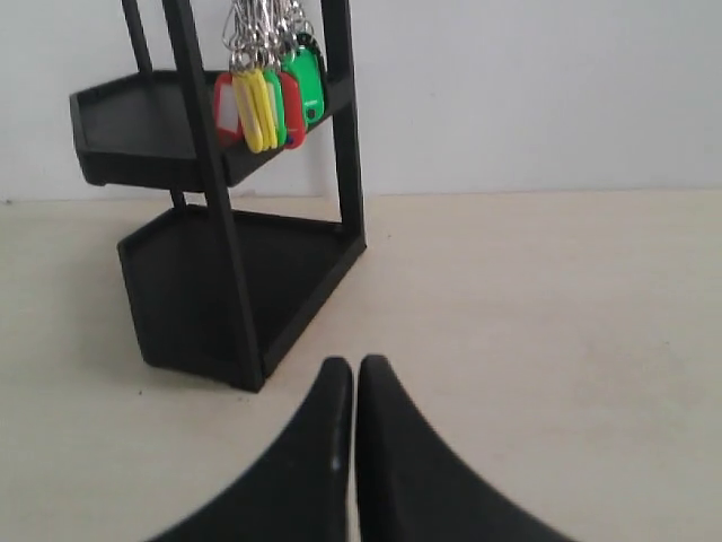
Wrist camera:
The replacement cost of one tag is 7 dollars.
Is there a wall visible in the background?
Yes, there is.
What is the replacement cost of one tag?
The replacement cost of one tag is 7 dollars.
When you look at this photo, can you tell me which of the two, the spot at [540, 154] or the rack at pixel [237, 282], is positioned farther away from the camera that took it?
The spot at [540, 154].
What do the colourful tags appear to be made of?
The colourful tags appear to be made of plastic, with metal rings attached.
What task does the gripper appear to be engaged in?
The task appears to involve handling or arranging the key tags on the black rack.
